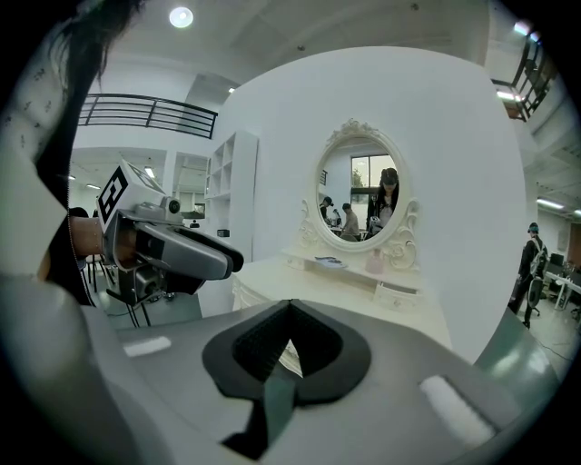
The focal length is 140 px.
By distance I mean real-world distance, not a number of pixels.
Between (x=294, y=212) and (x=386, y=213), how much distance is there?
0.587m

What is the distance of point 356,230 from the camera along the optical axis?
0.678 meters

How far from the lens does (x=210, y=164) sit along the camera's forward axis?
5.478 ft

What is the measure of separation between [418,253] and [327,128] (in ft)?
2.800

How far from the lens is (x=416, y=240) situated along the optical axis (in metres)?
0.471

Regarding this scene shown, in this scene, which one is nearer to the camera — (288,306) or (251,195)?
(288,306)

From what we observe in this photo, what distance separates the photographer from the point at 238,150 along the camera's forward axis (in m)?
1.153

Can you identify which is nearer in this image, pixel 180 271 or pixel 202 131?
pixel 180 271

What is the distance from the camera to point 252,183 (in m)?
1.325

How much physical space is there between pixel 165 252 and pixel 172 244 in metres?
0.010

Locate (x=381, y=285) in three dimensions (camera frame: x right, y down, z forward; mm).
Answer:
(348, 205, 453)

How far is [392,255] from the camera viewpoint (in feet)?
1.724

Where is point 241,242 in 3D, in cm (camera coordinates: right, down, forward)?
(-48.6, 10.6, 131.2)

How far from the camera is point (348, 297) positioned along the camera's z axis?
0.499 meters

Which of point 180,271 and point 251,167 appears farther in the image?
point 251,167

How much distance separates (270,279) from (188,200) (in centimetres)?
383.6

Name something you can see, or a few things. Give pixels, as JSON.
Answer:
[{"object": "white wall", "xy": [453, 163]}]

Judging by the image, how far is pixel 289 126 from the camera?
96.4 cm
